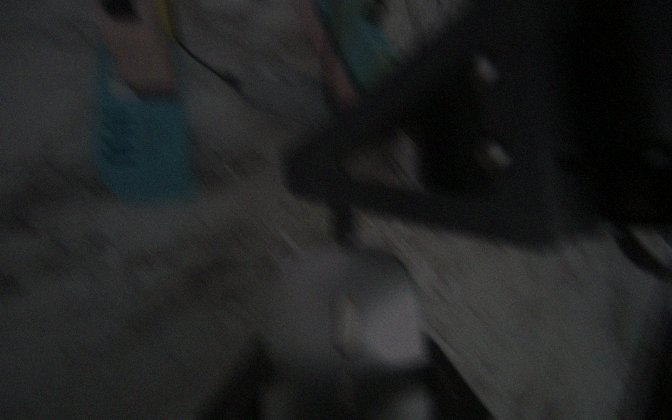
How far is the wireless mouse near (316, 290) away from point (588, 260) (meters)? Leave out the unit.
0.416
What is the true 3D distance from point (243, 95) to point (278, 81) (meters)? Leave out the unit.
0.041
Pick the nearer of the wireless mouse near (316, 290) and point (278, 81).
wireless mouse near (316, 290)
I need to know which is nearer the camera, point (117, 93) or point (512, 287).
point (117, 93)
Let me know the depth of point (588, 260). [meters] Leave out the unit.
0.316
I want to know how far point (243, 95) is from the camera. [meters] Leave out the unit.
0.220
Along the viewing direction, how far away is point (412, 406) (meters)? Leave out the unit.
0.075
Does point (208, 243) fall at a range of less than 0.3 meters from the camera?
Yes
